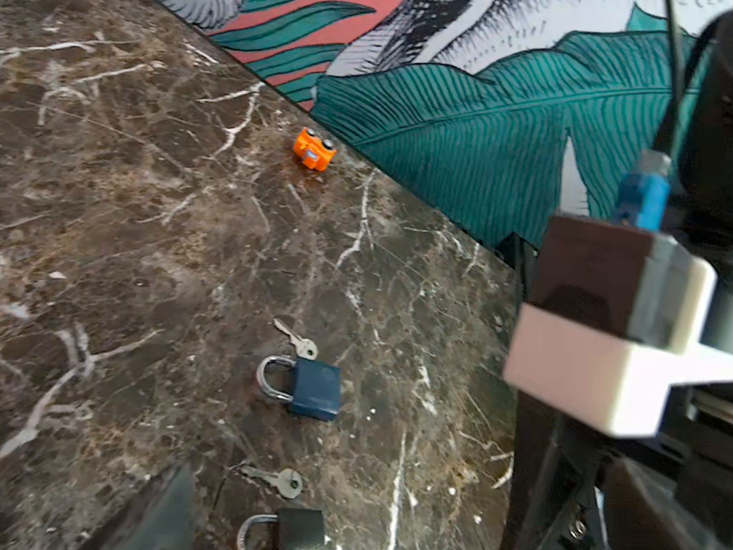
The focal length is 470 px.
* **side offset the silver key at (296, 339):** 2.9 inches left
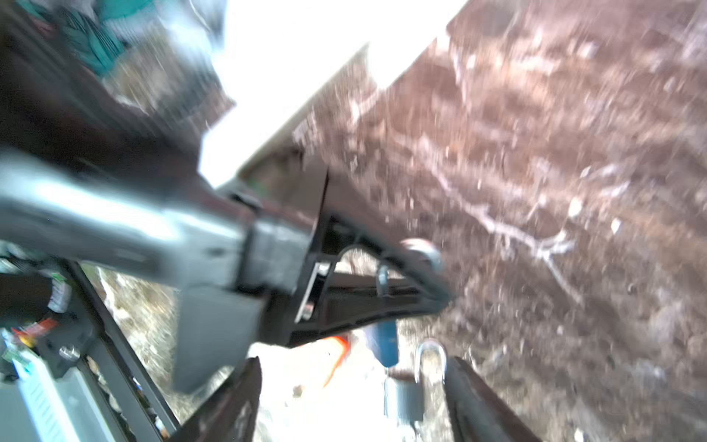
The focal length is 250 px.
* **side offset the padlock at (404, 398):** 1.8 inches right
